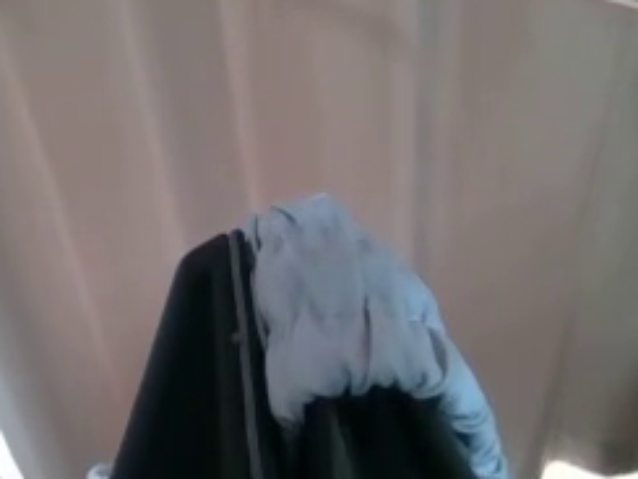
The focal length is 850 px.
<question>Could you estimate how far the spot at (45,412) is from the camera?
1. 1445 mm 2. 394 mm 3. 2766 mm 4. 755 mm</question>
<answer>4</answer>
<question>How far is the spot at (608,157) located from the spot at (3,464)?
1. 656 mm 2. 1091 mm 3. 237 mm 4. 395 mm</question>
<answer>1</answer>
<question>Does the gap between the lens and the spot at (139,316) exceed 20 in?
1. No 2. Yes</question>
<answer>2</answer>
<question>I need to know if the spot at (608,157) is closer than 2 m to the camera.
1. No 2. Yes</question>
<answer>2</answer>
